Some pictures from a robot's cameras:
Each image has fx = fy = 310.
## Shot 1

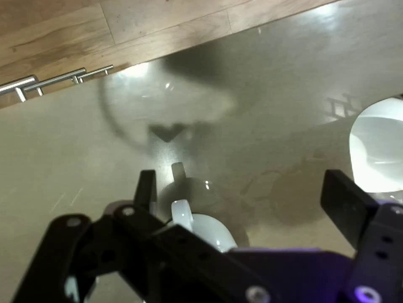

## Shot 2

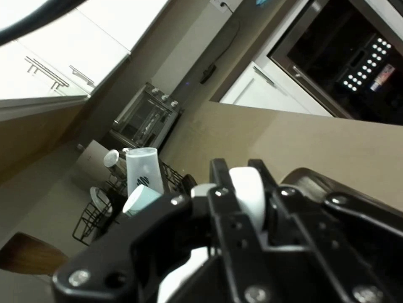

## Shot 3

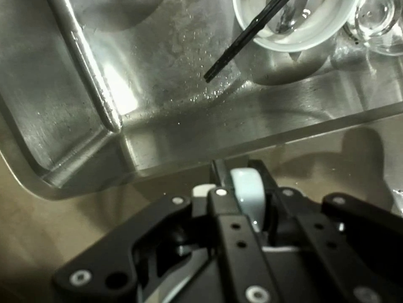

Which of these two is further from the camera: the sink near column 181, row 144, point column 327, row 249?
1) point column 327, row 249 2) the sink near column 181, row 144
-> 2
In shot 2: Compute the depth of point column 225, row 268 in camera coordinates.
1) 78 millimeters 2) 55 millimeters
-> 1
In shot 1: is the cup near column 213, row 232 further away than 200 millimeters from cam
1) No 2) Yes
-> 2
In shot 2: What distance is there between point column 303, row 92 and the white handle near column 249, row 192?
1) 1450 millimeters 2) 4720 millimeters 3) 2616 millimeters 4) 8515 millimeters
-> 1
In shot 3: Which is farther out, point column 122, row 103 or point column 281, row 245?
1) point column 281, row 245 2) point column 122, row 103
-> 2
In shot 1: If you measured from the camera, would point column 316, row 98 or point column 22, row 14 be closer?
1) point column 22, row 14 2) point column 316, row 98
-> 2
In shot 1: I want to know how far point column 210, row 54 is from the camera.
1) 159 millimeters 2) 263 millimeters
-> 2
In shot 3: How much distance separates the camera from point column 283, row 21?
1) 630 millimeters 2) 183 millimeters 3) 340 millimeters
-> 3
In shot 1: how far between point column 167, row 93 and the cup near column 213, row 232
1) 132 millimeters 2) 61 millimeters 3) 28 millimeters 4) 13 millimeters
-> 1
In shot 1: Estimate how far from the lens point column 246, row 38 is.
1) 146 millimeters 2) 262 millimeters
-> 2
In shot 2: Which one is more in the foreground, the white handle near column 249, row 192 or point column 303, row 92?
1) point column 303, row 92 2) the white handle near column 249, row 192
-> 2
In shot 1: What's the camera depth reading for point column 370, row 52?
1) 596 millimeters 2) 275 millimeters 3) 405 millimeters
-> 2
